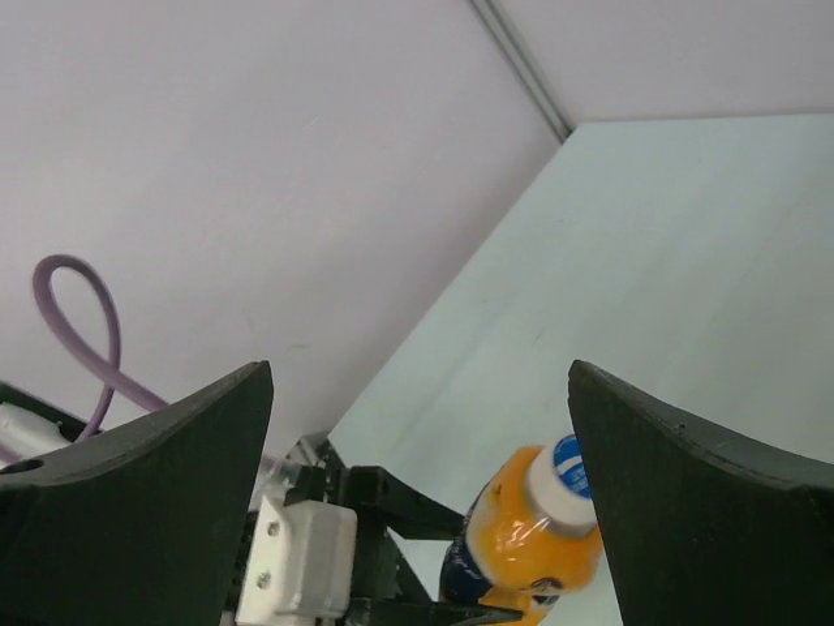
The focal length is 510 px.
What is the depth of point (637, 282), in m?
0.610
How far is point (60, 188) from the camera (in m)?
0.632
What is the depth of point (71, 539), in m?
0.066
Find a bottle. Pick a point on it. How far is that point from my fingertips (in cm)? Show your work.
Where the fingertips would meet: at (418, 373), depth ≈ 14.9 cm
Bottle: at (528, 547), depth ≈ 20.1 cm
Ahead = object depth − fingertip depth = 20.1 − 14.9 = 5.2 cm
Right of the fingertips ≈ 4.3 cm
Down from the fingertips ≈ 7.5 cm
Distance = √(ahead² + right² + down²) = √(5.2² + 4.3² + 7.5²) = 10.1 cm
